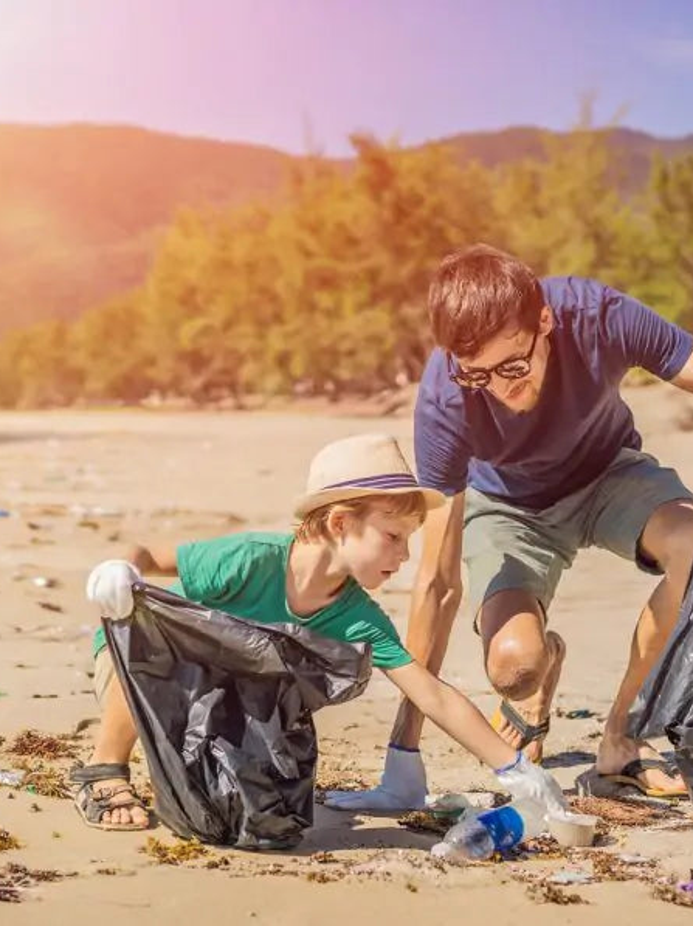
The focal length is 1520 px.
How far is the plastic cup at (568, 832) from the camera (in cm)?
369.1
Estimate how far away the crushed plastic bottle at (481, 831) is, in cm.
360.7
